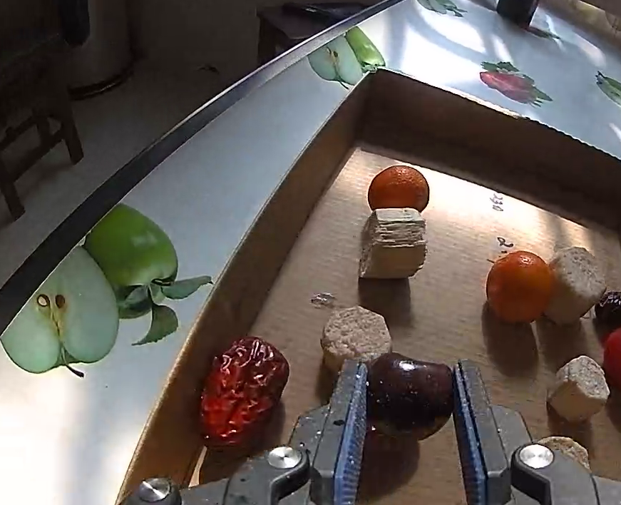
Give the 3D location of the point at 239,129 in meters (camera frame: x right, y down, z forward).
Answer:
(-0.041, -0.067, 0.235)

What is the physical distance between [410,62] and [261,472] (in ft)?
1.196

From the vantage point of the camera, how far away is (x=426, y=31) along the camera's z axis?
0.411 m

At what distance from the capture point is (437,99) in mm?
259

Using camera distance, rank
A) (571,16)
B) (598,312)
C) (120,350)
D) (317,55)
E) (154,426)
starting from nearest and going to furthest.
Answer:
1. (154,426)
2. (120,350)
3. (598,312)
4. (317,55)
5. (571,16)

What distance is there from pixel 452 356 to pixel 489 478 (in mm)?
113

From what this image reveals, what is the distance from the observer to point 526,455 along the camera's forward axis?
6.9 cm

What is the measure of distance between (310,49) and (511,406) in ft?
0.883

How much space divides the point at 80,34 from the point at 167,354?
1689mm

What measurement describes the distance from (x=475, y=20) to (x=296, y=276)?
46.2 cm

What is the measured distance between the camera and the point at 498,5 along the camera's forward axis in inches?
20.32

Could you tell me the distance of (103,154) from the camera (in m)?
1.359

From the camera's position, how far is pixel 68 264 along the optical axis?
0.169 meters

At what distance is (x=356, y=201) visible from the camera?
0.233m

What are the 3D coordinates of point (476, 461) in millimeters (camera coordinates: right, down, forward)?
(30, 41, 73)

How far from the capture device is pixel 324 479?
7.3cm

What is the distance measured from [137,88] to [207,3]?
17.41 inches

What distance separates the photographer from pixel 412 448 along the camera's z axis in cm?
15.0

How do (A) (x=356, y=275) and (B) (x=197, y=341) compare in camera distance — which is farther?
(A) (x=356, y=275)

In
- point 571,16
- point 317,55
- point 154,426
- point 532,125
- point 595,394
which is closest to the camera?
point 154,426

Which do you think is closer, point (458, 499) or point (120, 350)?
point (458, 499)

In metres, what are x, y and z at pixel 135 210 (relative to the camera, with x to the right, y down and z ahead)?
(-0.082, -0.019, 0.192)
